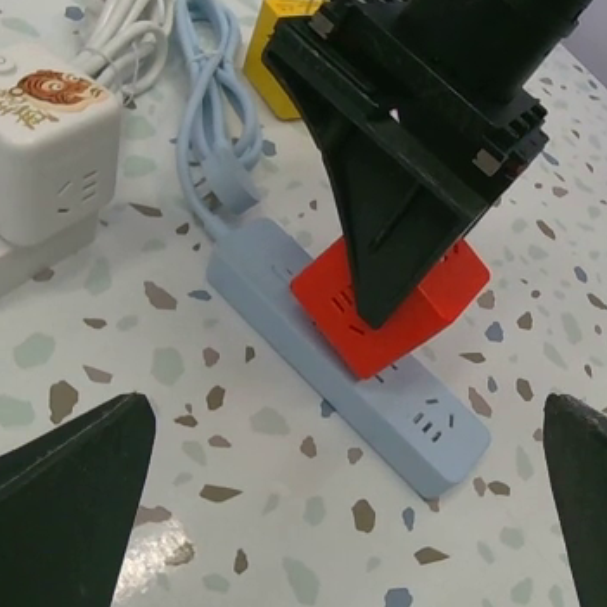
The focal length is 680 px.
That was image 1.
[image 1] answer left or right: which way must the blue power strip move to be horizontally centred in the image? left
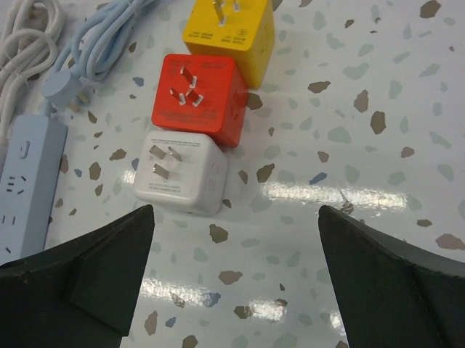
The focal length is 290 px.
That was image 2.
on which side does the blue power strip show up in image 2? left
